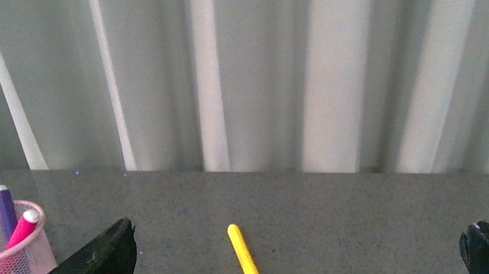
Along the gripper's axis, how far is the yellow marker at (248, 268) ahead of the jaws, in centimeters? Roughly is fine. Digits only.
25
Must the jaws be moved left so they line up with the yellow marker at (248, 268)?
yes
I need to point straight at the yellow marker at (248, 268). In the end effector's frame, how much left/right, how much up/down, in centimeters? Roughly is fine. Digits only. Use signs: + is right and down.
(-2, 28)
